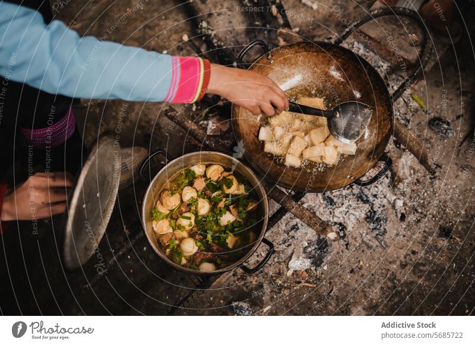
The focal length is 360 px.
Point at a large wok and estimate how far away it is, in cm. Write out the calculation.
Pixel: (334, 89)
Edges: (289, 43), (352, 182)
Span in the image = sqrt((352 - 289)^2 + (182 - 43)^2) = 153 px
True span ≈ 36.9 cm
Distance = focal length * true span / span in the image = 360 * 36.9 / 153 = 86.8 cm
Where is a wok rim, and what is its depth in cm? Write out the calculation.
Pixel: (385, 95)
Edges: (251, 165), (376, 70)
Span in the image = sqrt((376 - 251)^2 + (165 - 70)^2) = 157 px
True span ≈ 36.3 cm
Distance = focal length * true span / span in the image = 360 * 36.3 / 157 = 83.2 cm
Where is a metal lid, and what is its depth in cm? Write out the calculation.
Pixel: (91, 201)
Edges: (71, 269), (111, 133)
Span in the image = sqrt((111 - 71)^2 + (269 - 133)^2) = 142 px
True span ≈ 27.0 cm
Distance = focal length * true span / span in the image = 360 * 27.0 / 142 = 68.5 cm
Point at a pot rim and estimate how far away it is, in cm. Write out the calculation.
Pixel: (244, 256)
Edges: (141, 220), (268, 210)
Span in the image = sqrt((268 - 141)^2 + (220 - 210)^2) = 127 px
True span ≈ 27.2 cm
Distance = focal length * true span / span in the image = 360 * 27.2 / 127 = 77.1 cm
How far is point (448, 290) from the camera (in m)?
0.978
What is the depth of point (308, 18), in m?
1.082
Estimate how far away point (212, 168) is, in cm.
85.4
